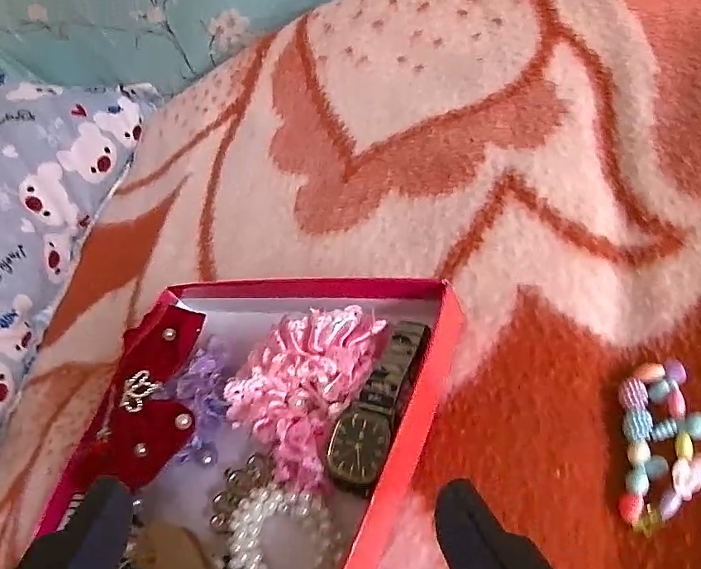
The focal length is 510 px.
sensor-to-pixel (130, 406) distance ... 25.1cm
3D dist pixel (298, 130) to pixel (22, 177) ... 30.0cm
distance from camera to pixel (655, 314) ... 20.0cm
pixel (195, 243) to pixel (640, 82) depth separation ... 14.4cm
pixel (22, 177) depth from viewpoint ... 44.4cm
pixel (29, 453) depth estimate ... 35.2cm
